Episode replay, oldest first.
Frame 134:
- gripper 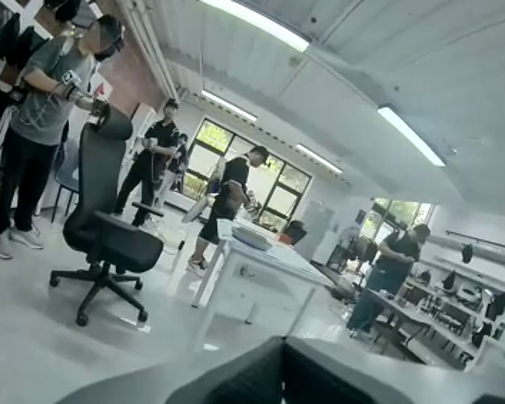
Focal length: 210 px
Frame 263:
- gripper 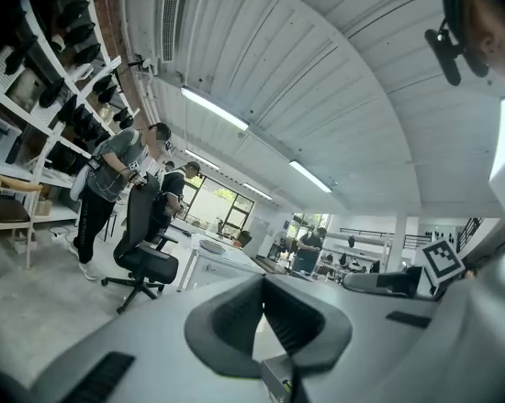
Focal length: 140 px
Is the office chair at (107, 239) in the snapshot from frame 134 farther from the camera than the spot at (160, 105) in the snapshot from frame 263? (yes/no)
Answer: No.
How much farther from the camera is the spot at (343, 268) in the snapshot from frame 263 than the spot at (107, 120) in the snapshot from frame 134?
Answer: 144 cm.
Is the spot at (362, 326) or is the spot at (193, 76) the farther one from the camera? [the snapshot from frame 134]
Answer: The spot at (193, 76).
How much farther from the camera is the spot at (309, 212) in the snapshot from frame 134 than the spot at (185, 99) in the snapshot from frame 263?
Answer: 279 cm.
